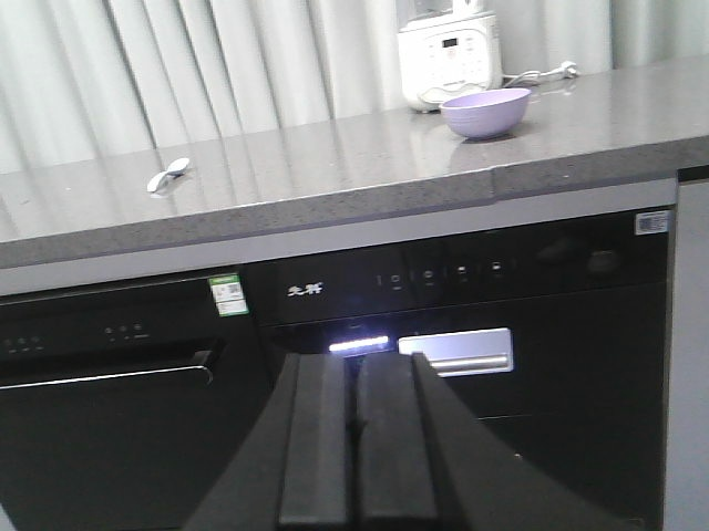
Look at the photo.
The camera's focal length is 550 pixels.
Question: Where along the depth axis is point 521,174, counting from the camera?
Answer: 69.6 cm from the camera.

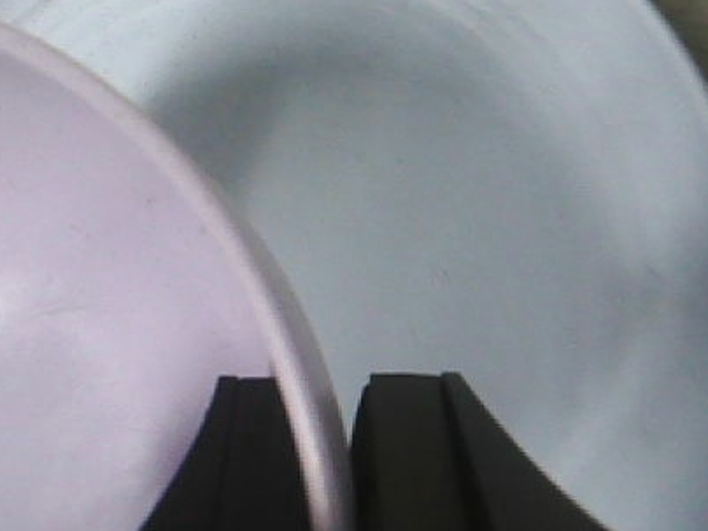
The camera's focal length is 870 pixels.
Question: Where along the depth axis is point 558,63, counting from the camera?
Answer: 19.8 cm from the camera.

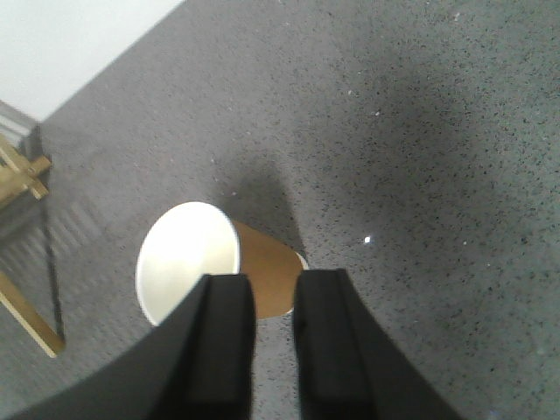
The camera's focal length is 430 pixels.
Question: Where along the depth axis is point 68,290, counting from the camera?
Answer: 56.2 cm from the camera.

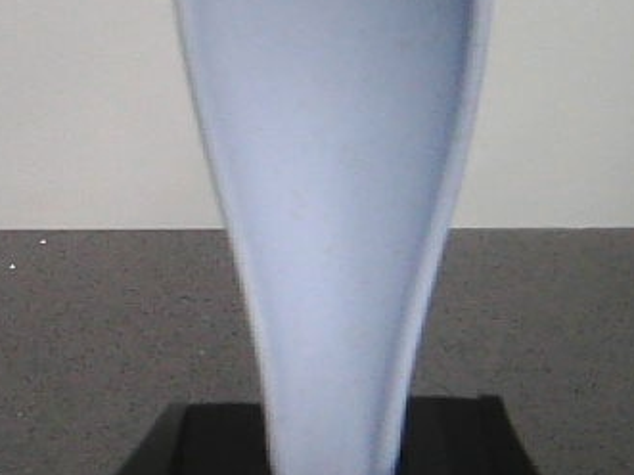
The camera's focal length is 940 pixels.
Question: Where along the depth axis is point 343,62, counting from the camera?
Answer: 10.6 cm from the camera.

